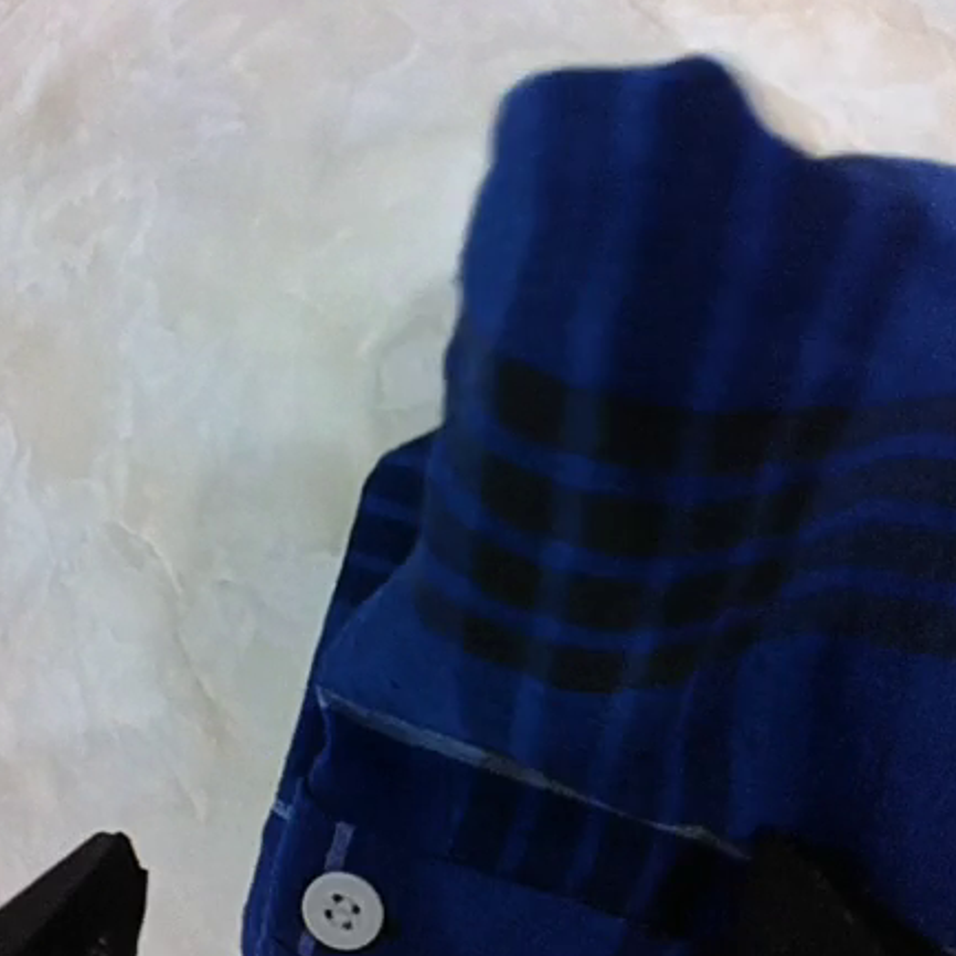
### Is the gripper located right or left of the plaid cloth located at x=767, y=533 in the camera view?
Left

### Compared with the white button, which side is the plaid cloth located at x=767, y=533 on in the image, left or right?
Right

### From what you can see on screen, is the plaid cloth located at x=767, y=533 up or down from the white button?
Up

